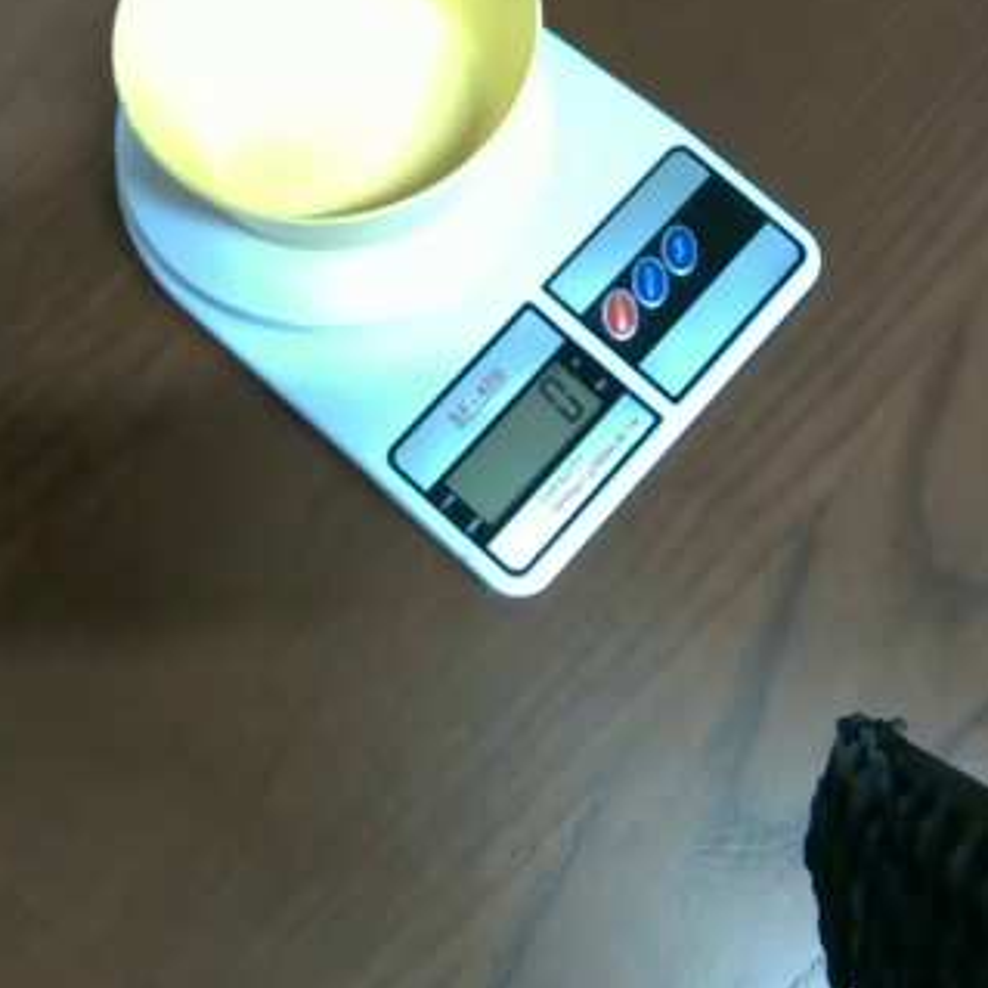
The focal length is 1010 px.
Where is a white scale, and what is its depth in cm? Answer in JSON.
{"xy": [503, 348], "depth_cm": 31.3}
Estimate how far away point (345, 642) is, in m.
0.32
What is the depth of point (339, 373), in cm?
31.5
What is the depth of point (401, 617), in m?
0.32
